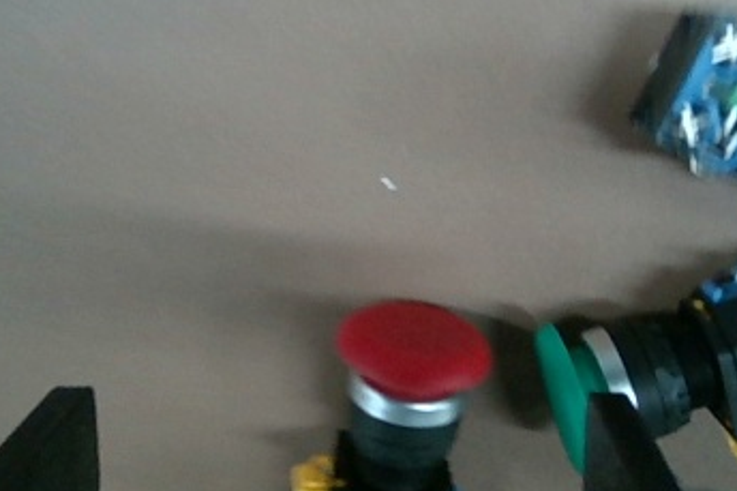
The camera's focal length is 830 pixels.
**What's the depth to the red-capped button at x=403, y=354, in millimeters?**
Along the camera's viewing axis, the red-capped button at x=403, y=354 is 200 millimeters out.

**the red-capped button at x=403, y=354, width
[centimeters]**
To grasp the red-capped button at x=403, y=354, the gripper must open about 3.8 centimeters.

